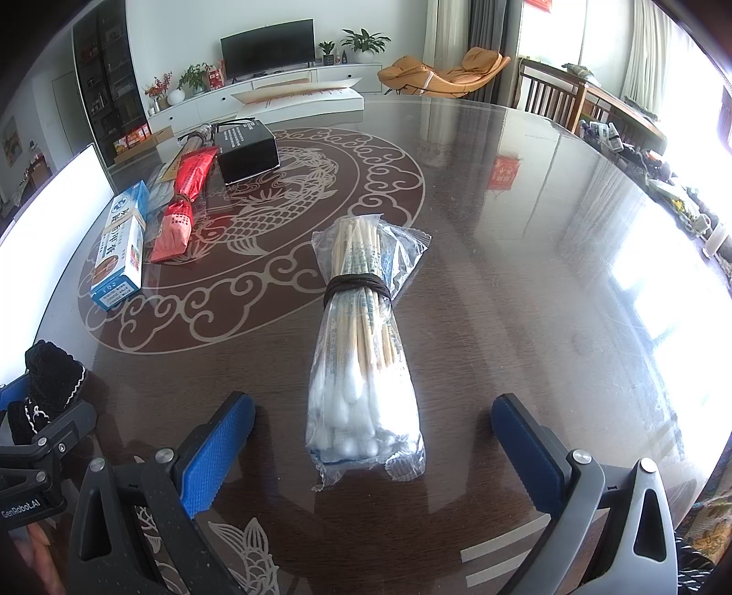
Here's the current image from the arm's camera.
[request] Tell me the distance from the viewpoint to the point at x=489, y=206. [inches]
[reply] Depth: 7.8 in.
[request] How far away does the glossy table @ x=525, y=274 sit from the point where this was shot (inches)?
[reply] It's roughly 6.2 in from the lens.
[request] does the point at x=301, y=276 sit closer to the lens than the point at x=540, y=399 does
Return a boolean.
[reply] false
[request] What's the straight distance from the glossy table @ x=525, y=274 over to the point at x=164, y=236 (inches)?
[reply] About 9.8 in apart.
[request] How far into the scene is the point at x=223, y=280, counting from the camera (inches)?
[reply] 6.0 in from the camera.
